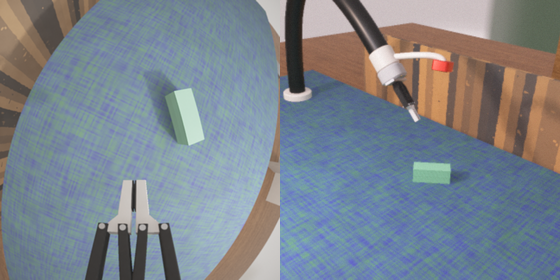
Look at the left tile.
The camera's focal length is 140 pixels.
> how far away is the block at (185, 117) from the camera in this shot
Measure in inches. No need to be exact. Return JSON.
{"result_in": 8}
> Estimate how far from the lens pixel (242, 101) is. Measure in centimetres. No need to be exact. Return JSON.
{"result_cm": 28}
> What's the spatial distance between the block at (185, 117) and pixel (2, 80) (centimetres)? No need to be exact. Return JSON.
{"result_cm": 55}
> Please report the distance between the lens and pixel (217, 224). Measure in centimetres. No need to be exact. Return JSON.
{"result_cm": 28}
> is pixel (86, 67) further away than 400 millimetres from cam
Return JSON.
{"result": false}
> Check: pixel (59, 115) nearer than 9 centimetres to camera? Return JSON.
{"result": false}
